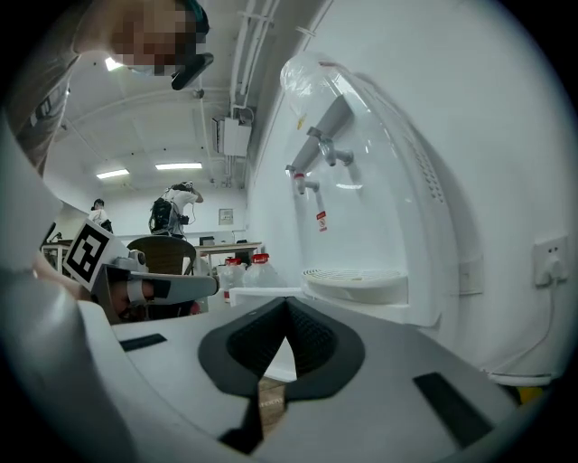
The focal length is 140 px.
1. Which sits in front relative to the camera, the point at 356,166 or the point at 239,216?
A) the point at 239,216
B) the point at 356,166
B
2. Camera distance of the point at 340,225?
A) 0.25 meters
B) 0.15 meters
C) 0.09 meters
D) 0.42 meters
A
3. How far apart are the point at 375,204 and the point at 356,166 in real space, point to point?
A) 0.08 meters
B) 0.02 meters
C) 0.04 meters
A
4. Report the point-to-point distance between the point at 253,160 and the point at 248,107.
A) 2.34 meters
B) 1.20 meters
B
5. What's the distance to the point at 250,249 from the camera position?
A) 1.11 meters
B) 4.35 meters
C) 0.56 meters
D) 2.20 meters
D
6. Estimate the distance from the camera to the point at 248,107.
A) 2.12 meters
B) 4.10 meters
A
